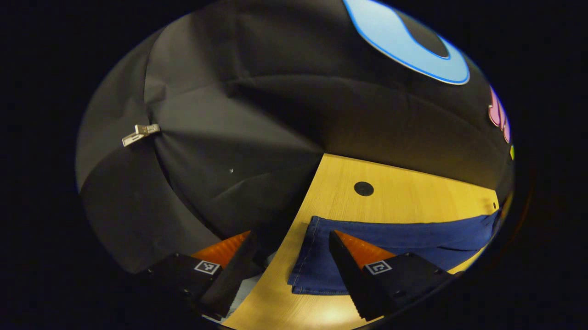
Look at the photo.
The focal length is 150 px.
Next, the distance between the point at column 330, row 153 and the point at column 212, row 129. Use cm.
Answer: 35.8
Next, the distance between the point at column 353, row 101 and the point at column 228, row 66. Use cm.
Answer: 30.3
Next, the distance between the point at column 311, row 141 and the point at column 208, row 73. Use cm.
Answer: 36.5
From where this photo was taken, how far away is the point at column 208, row 73 in cm?
Answer: 24.2
